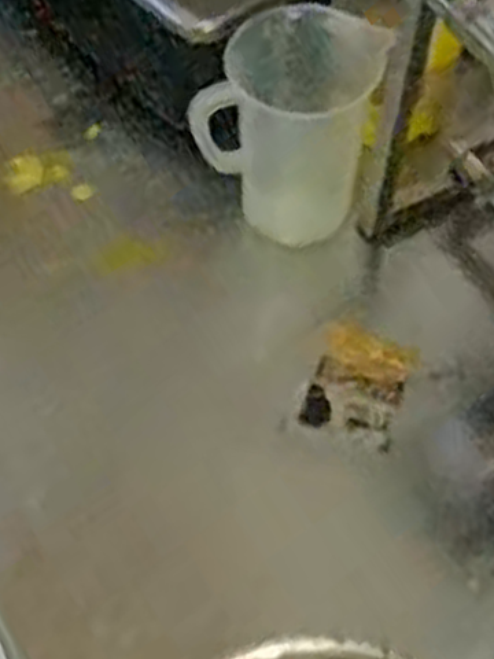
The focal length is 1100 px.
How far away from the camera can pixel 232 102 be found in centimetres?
65.2

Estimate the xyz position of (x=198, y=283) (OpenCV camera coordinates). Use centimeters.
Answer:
(-4.2, -4.0, 95.1)

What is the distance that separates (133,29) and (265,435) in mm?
361

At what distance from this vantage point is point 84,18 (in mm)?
803

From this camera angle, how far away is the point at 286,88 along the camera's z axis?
2.292 ft

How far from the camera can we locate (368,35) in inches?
25.21

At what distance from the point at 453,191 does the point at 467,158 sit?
0.027 m

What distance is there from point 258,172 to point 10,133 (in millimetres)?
269

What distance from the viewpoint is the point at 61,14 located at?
801 mm

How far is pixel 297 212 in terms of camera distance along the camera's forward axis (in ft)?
2.442

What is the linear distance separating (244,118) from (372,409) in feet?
0.640

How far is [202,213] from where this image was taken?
3.041 ft

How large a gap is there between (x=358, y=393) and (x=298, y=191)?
0.477ft

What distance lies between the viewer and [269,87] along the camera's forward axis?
2.280 ft

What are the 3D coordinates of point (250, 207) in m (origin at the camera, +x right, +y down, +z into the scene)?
(0.002, -0.082, 0.736)

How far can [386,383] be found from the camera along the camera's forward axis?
683 mm

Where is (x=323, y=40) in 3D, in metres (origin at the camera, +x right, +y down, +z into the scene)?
(0.048, -0.183, 0.685)
